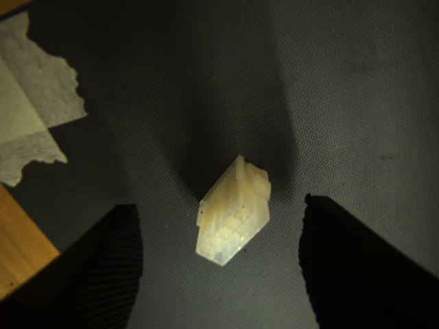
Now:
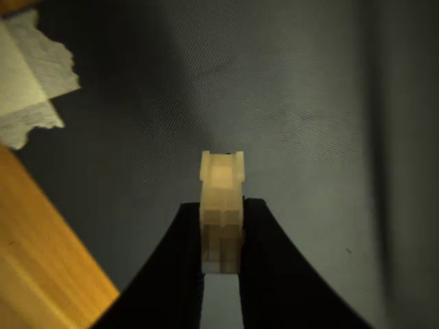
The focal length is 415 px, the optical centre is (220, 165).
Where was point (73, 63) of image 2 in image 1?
moved
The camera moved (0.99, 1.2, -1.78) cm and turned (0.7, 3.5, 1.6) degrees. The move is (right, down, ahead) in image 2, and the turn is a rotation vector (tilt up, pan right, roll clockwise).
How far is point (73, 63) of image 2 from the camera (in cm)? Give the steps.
In image 1: it moved, so can't triangulate
Depth by eye ≈ 17.5 cm
